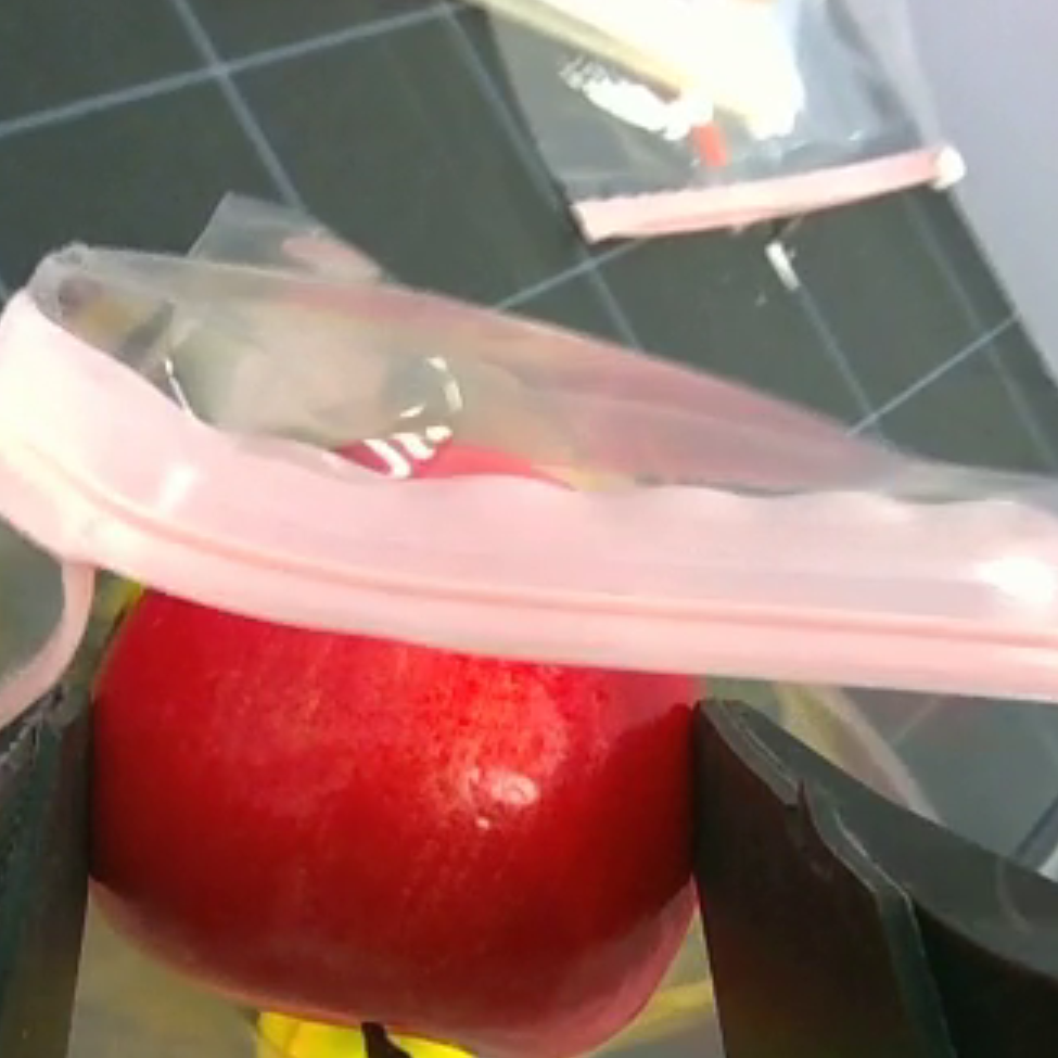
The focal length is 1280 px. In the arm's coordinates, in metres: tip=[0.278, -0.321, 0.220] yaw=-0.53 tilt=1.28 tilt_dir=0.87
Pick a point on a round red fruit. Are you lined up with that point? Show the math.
Round red fruit: pixel (379, 799)
Spot straight below the gripper: (400, 733)
Error right in the picture: about -0.014 m
Error up in the picture: about -0.013 m
Picture right, in the arm's axes = (cos(yaw), sin(yaw)) = (cos(-0.53), sin(-0.53)) = (0.863, -0.506)
Picture up, in the arm's axes = (-sin(yaw), cos(yaw)) = (0.506, 0.863)
Move = error right * picture right + error up * picture up = -0.014 * (0.863, -0.506) + (-0.013) * (0.506, 0.863) = (-0.019, -0.004) m
Goal = tip + move = (0.278, -0.321) + (-0.019, -0.004) = (0.259, -0.325) m
Distance to move = sqrt((-0.019)^2 + (-0.004)^2) = 0.019 m
Lined up (within 0.02 m)? 0.019 < 0.02, so yes
